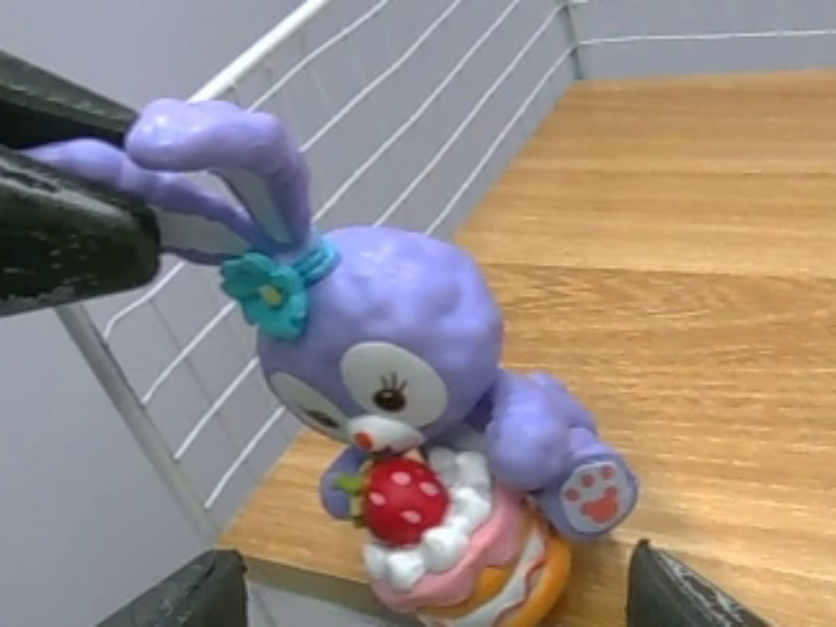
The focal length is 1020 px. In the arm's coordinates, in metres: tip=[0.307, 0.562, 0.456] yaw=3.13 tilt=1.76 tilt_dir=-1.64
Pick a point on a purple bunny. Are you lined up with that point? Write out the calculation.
Purple bunny: at (378, 321)
Where the gripper would land if lowered straight down: (431, 568)
Offset right in the image ≈ 0.004 m
Offset up in the image ≈ 0.005 m
Image right, in the arm's axes = (cos(yaw), sin(yaw)) = (cos(3.13), sin(3.13)) = (-1.000, 0.012)
Image up, in the arm's axes = (-sin(yaw), cos(yaw)) = (-0.012, -1.000)
Move = offset right · image right + offset up · image up = 0.004 · (-1.000, 0.012) + 0.005 · (-0.012, -1.000) = (-0.004, -0.005) m
New position = tip + move = (0.307, 0.562) + (-0.004, -0.005) = (0.303, 0.557) m
Distance to move = √((-0.004)² + (-0.005)²) = 0.006 m
Lined up (within 0.02 m)? 0.006 < 0.02, so yes
